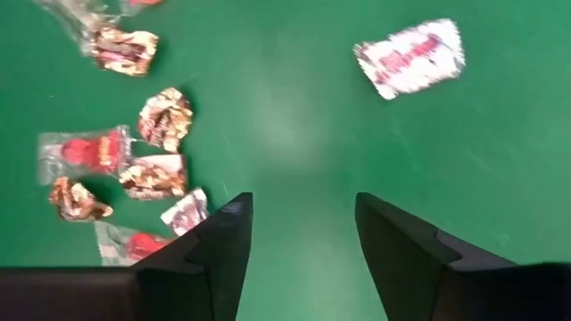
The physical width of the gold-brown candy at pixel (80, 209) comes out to 3.8 cm.
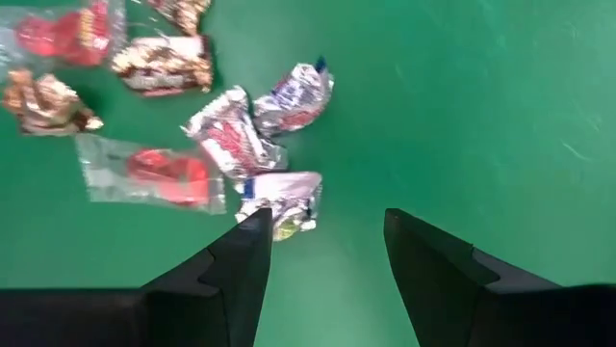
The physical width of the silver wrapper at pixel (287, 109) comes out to 2.5 cm.
